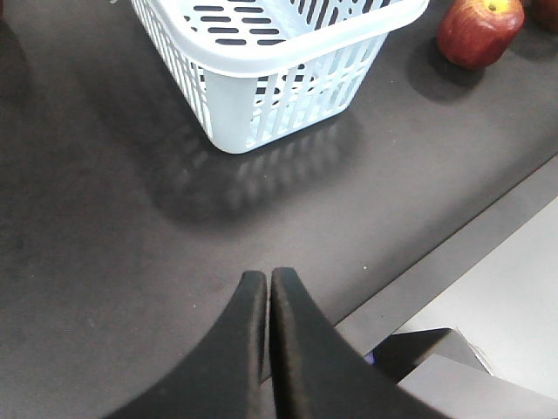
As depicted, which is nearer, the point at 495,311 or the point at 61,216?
the point at 61,216

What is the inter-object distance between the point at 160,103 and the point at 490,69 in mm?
357

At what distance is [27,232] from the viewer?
346mm

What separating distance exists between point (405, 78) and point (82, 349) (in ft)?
1.292

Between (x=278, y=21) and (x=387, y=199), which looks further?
(x=278, y=21)

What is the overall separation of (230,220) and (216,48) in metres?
0.157

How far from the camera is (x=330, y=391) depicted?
0.065 m

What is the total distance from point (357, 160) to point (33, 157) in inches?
11.43

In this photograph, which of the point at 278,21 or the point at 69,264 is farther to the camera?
the point at 278,21

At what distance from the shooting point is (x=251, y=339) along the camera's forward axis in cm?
8.1

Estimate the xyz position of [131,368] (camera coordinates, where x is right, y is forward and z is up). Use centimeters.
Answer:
(-10.1, 30.6, -12.5)

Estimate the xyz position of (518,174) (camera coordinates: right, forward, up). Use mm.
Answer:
(231, 414, 16)

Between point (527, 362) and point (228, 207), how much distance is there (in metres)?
0.908

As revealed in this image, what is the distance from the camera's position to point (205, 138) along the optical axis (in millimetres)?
404

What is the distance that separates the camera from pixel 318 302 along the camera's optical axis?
340mm

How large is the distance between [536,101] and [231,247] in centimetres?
36.0

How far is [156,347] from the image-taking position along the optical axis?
12.36 inches

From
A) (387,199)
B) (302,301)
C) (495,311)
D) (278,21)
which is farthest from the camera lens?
(495,311)

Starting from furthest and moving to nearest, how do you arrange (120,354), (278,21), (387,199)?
(278,21) → (387,199) → (120,354)

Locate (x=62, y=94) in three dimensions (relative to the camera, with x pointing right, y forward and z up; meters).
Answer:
(-0.201, 0.412, 0.091)

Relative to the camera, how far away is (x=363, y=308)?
296mm

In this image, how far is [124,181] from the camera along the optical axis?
14.77 inches

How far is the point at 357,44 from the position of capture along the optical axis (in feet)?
1.048
